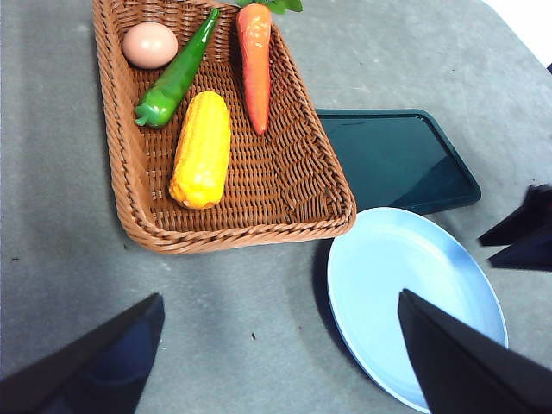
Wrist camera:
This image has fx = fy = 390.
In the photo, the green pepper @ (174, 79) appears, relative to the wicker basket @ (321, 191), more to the left.
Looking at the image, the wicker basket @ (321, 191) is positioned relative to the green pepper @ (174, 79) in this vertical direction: down.
